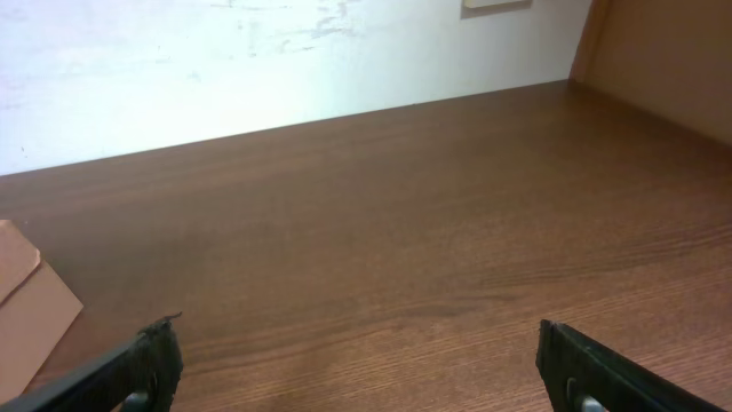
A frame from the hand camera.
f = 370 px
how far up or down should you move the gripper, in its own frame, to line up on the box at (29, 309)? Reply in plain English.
You'd move 11.2 cm down.
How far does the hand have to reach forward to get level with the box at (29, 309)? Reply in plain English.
Around 14.2 cm to go.
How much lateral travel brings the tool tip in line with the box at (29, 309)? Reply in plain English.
For the box at (29, 309): 24.8 cm left.
